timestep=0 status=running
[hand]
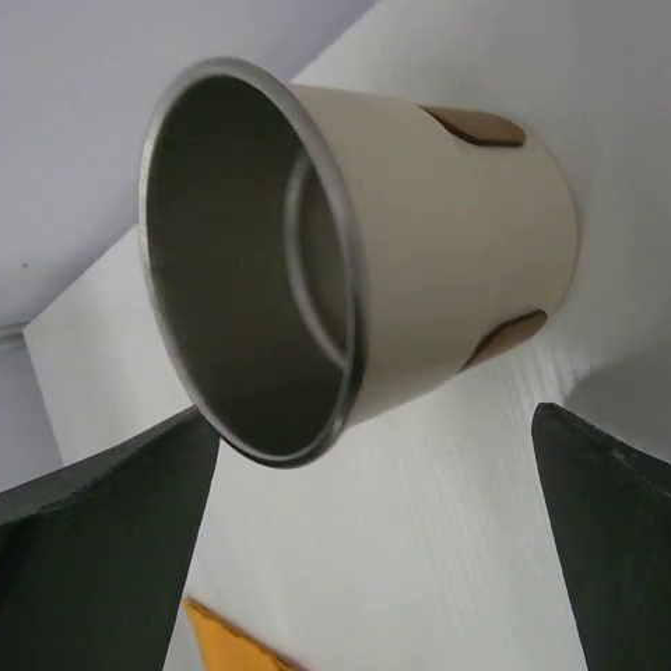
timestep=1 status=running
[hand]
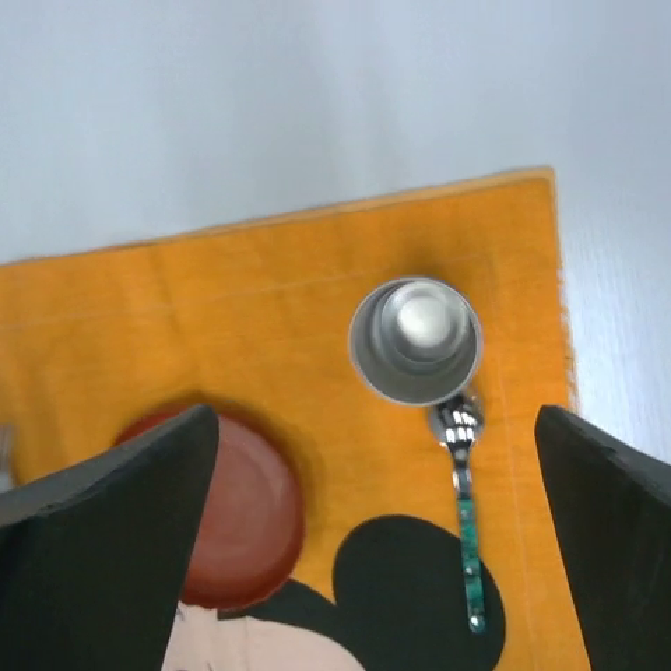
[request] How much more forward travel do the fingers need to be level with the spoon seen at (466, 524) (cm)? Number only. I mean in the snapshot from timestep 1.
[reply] 7.8
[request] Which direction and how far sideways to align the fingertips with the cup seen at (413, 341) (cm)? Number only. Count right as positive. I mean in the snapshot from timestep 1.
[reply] +2.1
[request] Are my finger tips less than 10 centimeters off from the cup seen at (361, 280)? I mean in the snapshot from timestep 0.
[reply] yep
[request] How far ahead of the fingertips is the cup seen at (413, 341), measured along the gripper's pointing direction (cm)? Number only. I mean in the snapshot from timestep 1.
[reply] 16.5
